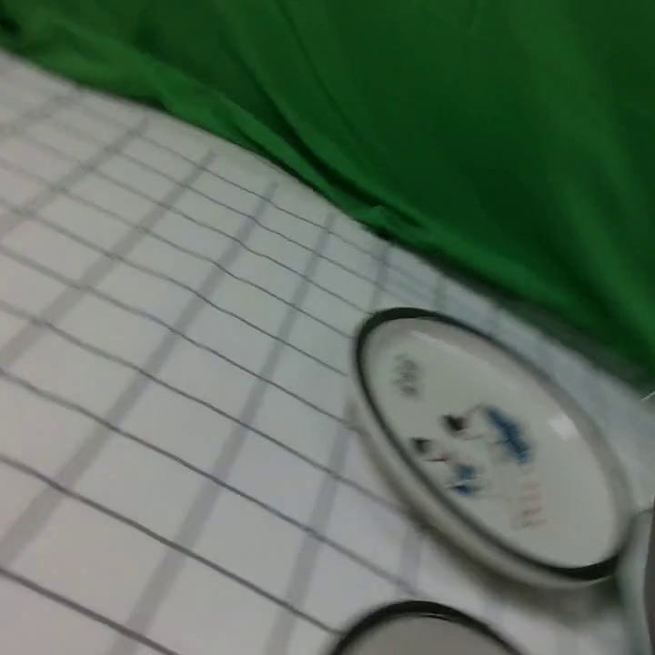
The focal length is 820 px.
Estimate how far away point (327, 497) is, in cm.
35.1
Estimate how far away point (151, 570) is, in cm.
27.2
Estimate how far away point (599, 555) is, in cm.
40.7
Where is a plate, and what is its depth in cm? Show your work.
Location: (487, 447)
Edge pixels: (356, 336), (615, 560)
Size in pixels = sqrt((615 - 356)**2 + (560 - 336)**2) = 342 px
Physical size ~ 17.2 cm
Distance = focal length * physical size / size in pixels = 820 * 17.2 / 342 = 41.2 cm
